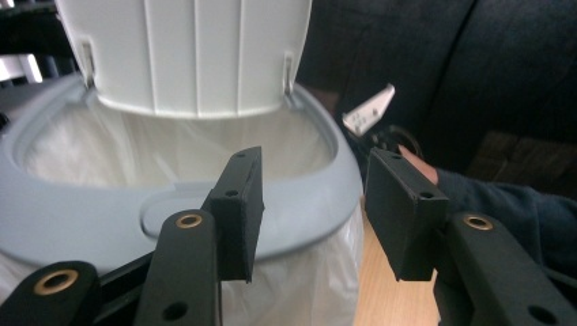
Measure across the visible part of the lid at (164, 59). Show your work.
Real size ≈ 16.0 cm
Opposite edges: (76, 59), (298, 59)
Size in pixels = 298 - 76 = 222 px
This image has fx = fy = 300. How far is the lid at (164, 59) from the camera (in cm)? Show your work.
Depth = focal length * real size / size in pixels = 300 * 16.0 / 222 = 21.6 cm
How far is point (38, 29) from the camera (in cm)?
73.4
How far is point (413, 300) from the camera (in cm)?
38.0
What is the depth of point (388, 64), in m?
1.24
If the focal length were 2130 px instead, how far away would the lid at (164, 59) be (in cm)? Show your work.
Depth = focal length * real size / size in pixels = 2130 * 16.0 / 222 = 153.5 cm
